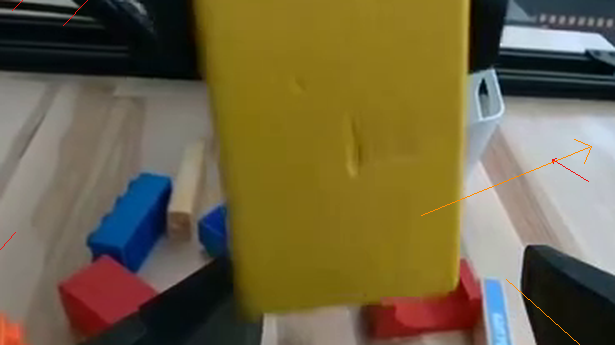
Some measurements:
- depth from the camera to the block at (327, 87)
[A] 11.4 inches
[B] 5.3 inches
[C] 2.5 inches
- [C]
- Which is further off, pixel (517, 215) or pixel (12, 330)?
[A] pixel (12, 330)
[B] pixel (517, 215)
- [B]
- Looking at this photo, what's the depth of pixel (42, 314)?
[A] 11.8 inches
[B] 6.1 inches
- [A]
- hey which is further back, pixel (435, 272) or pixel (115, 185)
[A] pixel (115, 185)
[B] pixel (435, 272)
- [A]
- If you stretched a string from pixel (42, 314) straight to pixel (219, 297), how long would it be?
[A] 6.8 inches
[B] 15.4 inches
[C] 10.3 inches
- [C]
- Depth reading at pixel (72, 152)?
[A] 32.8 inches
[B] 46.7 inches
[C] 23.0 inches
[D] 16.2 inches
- [D]
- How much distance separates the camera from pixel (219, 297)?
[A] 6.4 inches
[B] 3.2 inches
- [B]
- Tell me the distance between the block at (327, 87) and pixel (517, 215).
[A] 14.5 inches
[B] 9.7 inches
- [A]
